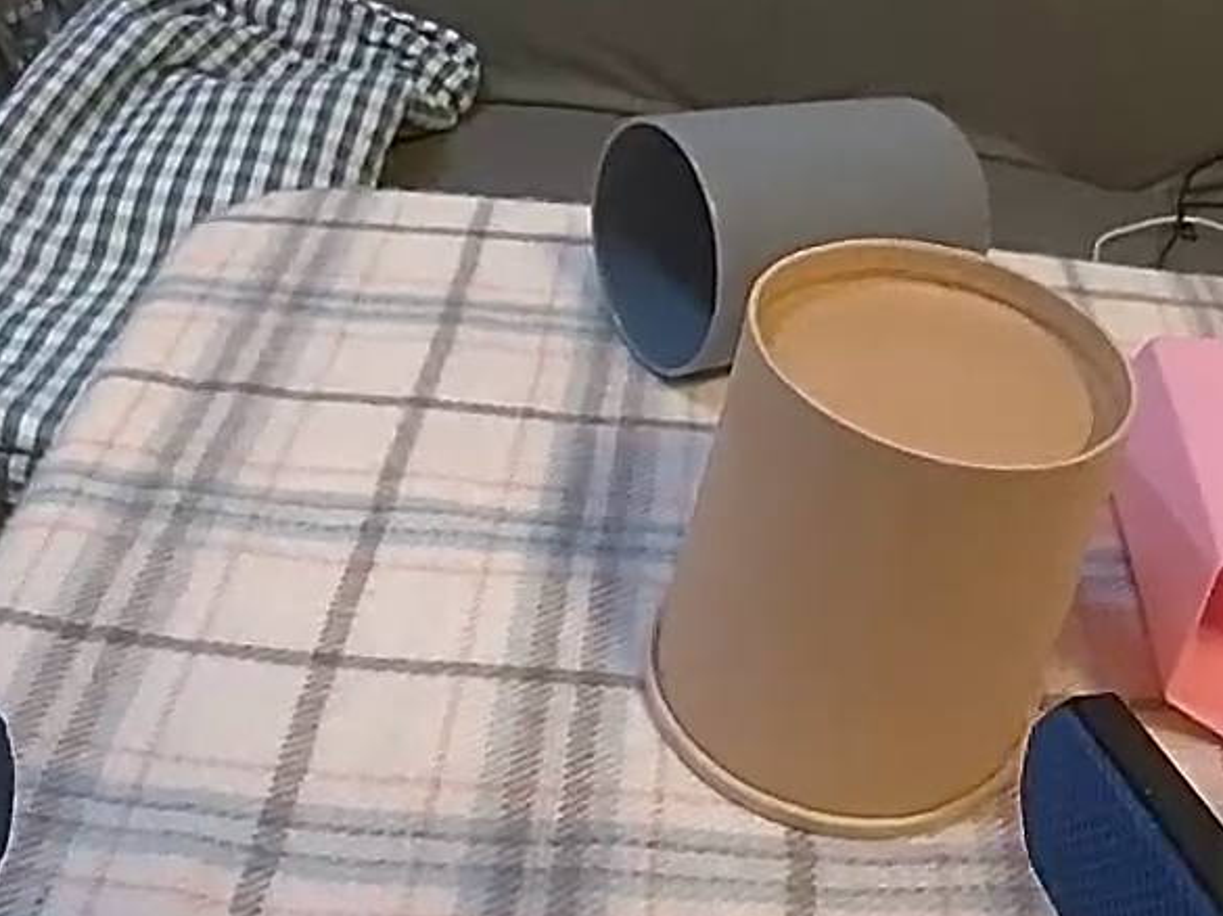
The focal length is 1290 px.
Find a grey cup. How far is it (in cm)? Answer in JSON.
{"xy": [868, 151], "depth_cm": 34.4}
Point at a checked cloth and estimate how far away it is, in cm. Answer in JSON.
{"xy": [55, 237], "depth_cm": 72.8}
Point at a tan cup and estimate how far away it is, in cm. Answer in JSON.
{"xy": [902, 492], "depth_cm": 19.6}
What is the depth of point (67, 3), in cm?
101.1
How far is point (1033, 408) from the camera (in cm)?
21.5
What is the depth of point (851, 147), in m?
0.342
